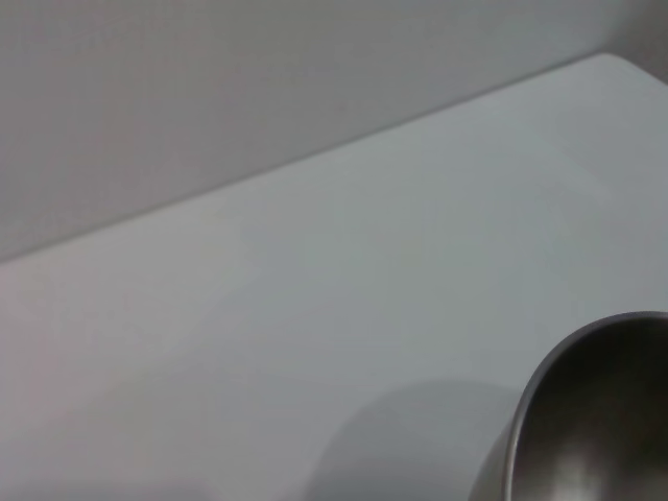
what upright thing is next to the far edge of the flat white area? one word wall
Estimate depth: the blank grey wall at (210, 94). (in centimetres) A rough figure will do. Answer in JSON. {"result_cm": 39}
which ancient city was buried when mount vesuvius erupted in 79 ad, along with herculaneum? pompeii
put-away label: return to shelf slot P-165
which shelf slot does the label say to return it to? slot P-165
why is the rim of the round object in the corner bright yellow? the rim isn't yellow, it's a dark grey.
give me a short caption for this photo a dark metallic cup-like object at the edge of a plain white surface with a grey wall behind it.
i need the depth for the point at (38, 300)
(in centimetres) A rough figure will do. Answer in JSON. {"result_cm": 37}
